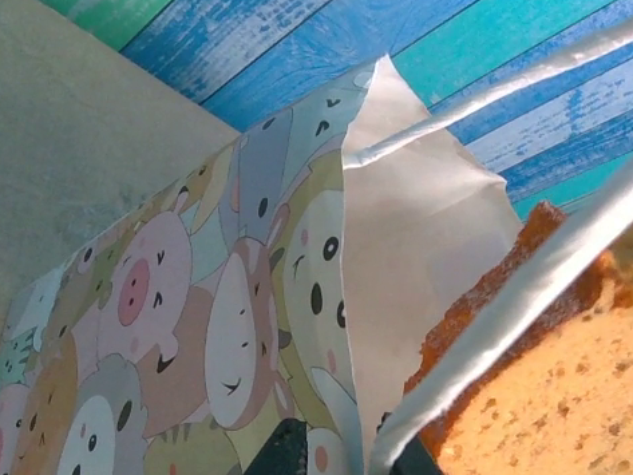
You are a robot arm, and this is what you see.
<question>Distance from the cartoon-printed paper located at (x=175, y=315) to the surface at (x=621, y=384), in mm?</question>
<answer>137 mm</answer>
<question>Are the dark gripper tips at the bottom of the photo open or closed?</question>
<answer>Open, with a gap between</answer>
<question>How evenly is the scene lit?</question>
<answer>The lighting is uneven, with the bread on the right brightly lit and the printed side of the bag in shade.</answer>
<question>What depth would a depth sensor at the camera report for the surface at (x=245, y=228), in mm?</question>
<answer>166 mm</answer>
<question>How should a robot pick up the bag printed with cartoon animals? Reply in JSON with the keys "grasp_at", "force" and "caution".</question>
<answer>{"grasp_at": "the white handles", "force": "gentle", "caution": "lift slowly so the bag does not tear or tip over"}</answer>
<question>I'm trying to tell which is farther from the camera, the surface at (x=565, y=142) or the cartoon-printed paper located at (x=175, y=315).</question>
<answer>the surface at (x=565, y=142)</answer>
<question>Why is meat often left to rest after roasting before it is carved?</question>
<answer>Resting helps the meat hold on to its juices when it is cut.</answer>
